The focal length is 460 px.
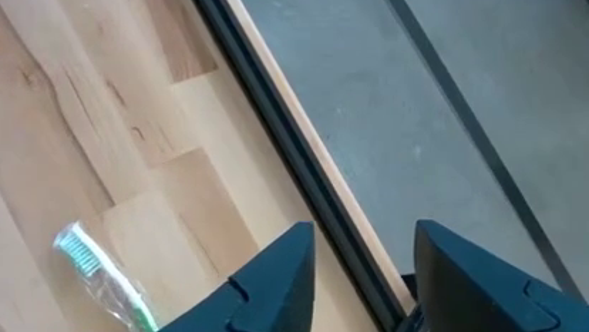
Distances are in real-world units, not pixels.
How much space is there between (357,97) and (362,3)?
0.386 meters

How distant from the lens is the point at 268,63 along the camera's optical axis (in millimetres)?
392

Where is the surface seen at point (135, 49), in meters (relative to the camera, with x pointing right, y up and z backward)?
(-0.122, 0.090, -0.368)

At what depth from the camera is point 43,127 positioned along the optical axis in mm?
328

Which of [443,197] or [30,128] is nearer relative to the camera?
[30,128]

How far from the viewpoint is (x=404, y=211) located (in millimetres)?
1426

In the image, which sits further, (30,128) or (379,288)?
(379,288)

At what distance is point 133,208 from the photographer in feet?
1.089

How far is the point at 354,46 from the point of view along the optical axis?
1.566m

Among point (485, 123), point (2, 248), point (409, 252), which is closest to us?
point (2, 248)

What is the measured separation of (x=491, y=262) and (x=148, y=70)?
33.4 cm

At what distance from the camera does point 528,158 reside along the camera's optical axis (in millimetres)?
1709

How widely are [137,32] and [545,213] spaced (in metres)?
1.686

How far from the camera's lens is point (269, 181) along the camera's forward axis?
14.73 inches

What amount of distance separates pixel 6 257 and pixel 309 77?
122.4cm

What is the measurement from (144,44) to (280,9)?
3.934 ft

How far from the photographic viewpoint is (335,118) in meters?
1.439

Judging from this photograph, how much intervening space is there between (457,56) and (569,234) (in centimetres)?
79.8

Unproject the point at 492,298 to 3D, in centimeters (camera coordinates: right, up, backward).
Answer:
(3.0, -2.0, -6.8)

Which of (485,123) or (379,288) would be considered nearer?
(379,288)

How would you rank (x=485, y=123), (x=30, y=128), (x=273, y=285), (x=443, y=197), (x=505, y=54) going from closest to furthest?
(x=273, y=285) < (x=30, y=128) < (x=443, y=197) < (x=485, y=123) < (x=505, y=54)

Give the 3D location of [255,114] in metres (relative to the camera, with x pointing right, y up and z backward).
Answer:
(-0.031, 0.042, -0.387)

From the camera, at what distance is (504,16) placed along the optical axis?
6.305 ft
